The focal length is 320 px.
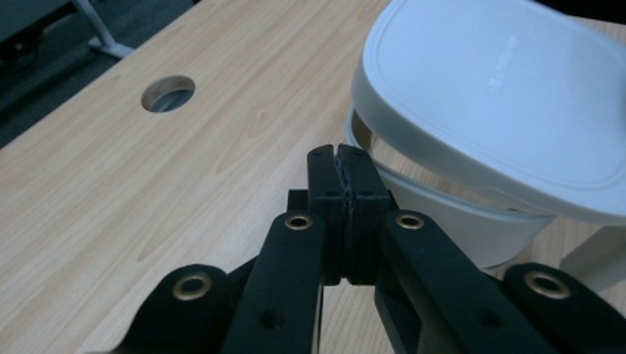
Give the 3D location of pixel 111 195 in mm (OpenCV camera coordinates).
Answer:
(-144, 13, 228)

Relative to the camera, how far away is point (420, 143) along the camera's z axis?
0.078 metres

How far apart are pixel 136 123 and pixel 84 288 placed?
13.6cm

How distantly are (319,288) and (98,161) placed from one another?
255mm

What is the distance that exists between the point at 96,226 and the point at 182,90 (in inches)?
5.61

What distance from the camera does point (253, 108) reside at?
0.266 m

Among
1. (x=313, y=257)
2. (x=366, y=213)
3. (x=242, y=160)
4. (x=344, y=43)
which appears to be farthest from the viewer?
(x=344, y=43)

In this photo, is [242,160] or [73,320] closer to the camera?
[73,320]

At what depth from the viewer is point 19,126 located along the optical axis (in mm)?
1233

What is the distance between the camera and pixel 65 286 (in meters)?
0.193

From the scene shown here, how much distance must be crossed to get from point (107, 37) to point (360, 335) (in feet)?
5.631

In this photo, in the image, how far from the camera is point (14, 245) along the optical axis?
212 mm

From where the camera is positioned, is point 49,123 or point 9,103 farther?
point 9,103

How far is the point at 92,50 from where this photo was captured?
4.871ft

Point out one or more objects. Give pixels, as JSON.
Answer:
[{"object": "raised lid", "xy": [510, 95]}]

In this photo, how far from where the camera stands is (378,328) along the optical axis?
0.167 m

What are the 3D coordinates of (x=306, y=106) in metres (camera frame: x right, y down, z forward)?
(-0.006, -0.057, 0.262)

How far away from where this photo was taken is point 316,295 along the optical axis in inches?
2.18
